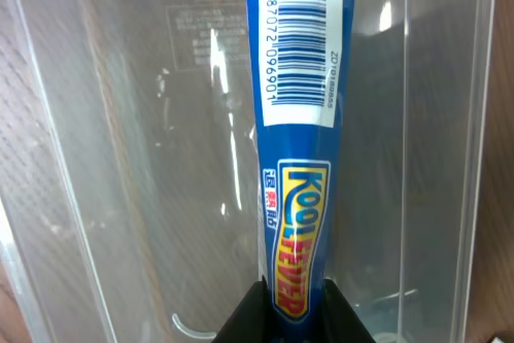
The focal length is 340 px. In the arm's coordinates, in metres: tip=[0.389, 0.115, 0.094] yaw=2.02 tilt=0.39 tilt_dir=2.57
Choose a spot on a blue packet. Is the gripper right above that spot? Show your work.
Blue packet: pixel (299, 98)
Going straight down, the gripper lands at: (233, 205)
Offset right in the image ≈ -0.004 m
Offset up in the image ≈ 0.057 m
Image right, in the arm's axes = (cos(yaw), sin(yaw)) = (cos(2.02), sin(2.02)) = (-0.434, 0.901)
Image up, in the arm's axes = (-sin(yaw), cos(yaw)) = (-0.901, -0.434)
Move = offset right × image right + offset up × image up = -0.004 × (-0.434, 0.901) + 0.057 × (-0.901, -0.434) = (-0.050, -0.028) m
New position = tip + move = (0.389, 0.115) + (-0.050, -0.028) = (0.339, 0.087) m
Length of the move = √((-0.050)² + (-0.028)²) = 0.057 m
Lined up (within 0.02 m)? 0.057 ≥ 0.02, so no
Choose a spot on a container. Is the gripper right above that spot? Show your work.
Container: pixel (113, 148)
Going straight down, the gripper lands at: (233, 205)
Offset right in the image ≈ -0.059 m
Offset up in the image ≈ 0.034 m
Image right, in the arm's axes = (cos(yaw), sin(yaw)) = (cos(2.02), sin(2.02)) = (-0.434, 0.901)
Image up, in the arm's axes = (-sin(yaw), cos(yaw)) = (-0.901, -0.434)
Move = offset right × image right + offset up × image up = -0.059 × (-0.434, 0.901) + 0.034 × (-0.901, -0.434) = (-0.005, -0.068) m
New position = tip + move = (0.389, 0.115) + (-0.005, -0.068) = (0.384, 0.047) m
Length of the move = √((-0.005)² + (-0.068)²) = 0.068 m
Lined up (within 0.02 m)? 0.068 ≥ 0.02, so no
